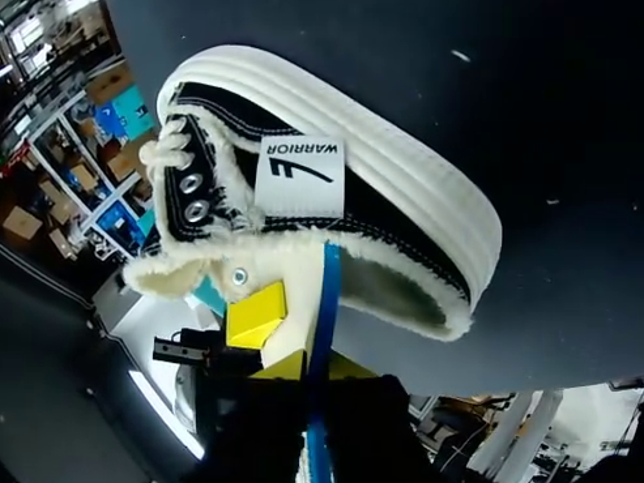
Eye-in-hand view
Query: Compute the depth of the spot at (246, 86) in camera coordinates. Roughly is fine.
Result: The camera is 12 centimetres from the spot at (246, 86).
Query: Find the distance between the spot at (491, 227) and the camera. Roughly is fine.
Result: I'd estimate 10 centimetres.
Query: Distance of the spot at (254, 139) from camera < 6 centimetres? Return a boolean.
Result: False
